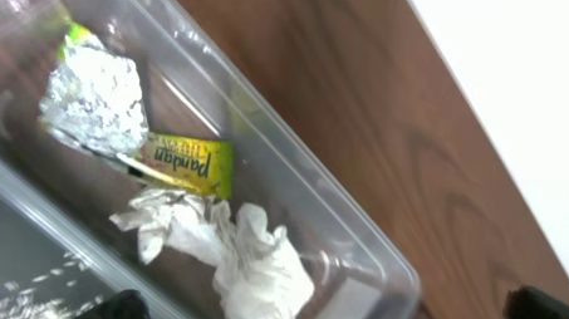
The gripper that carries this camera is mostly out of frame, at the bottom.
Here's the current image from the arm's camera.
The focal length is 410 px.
### How far does the hand need to go straight ahead to be even with the yellow-green packet near [194, 160] in cm?
20.4

### distance left right from fingers to the yellow-green packet near [194, 160] in cm?
left: 9.7

